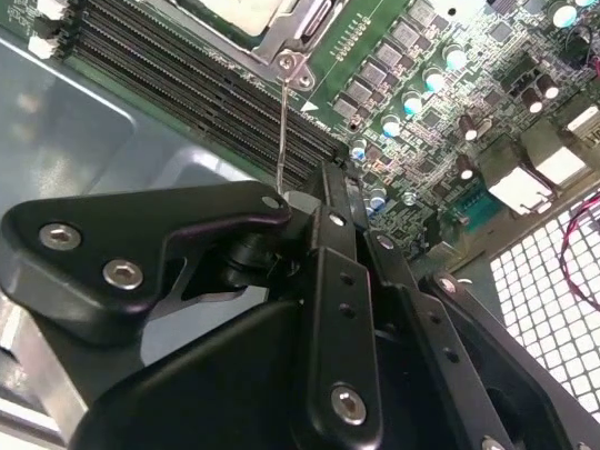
I'd like the distance from the camera to pixel <187, 401>.
Approximately 0.06 m
How far back from pixel <530, 411> is pixel <468, 32> along the optical axis?
Approximately 0.09 m
Which one's further back, pixel <403, 236> or pixel <566, 120>?
Pixel <403, 236>
Tell me the distance between pixel <489, 130> and pixel <187, 401>.
Approximately 0.20 m
Pixel <468, 32> from pixel <566, 120>, distance?
Approximately 0.06 m
Give me the range from the camera to pixel <489, 130>.
Approximately 0.21 m
